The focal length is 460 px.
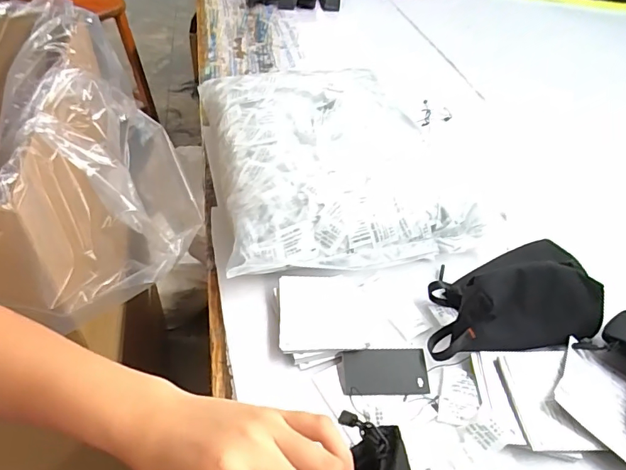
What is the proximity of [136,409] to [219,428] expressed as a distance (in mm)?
61

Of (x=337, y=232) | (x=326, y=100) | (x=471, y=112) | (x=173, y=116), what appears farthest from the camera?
(x=173, y=116)

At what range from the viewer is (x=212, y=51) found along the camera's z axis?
1.164 metres

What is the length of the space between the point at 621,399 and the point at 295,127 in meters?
0.530

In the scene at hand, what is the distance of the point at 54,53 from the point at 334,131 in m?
0.395

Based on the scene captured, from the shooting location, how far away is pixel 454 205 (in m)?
0.642

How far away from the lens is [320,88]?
0.784 m

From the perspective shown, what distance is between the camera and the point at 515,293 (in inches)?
20.24

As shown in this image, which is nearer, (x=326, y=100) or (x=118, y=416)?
(x=118, y=416)

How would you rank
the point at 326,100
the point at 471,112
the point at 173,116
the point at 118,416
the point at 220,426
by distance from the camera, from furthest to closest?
the point at 173,116 → the point at 471,112 → the point at 326,100 → the point at 118,416 → the point at 220,426

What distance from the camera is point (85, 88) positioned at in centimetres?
57.9

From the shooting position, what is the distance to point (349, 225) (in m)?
0.595

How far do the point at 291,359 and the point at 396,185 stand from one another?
0.270 metres

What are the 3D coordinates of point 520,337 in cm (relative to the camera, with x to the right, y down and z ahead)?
(23.6, 11.7, 53.0)

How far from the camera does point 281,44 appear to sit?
4.161 feet

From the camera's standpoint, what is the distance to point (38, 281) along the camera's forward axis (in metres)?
0.432

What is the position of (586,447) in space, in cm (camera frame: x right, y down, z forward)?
(26.5, 20.6, 45.0)

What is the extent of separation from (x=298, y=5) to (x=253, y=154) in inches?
46.34

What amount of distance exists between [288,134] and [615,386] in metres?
0.512

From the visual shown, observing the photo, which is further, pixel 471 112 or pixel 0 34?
pixel 471 112

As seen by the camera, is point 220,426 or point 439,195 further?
point 439,195

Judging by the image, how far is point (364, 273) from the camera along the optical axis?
1.975 feet

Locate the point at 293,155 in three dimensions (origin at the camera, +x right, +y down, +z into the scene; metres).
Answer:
(-0.027, -0.111, 0.648)
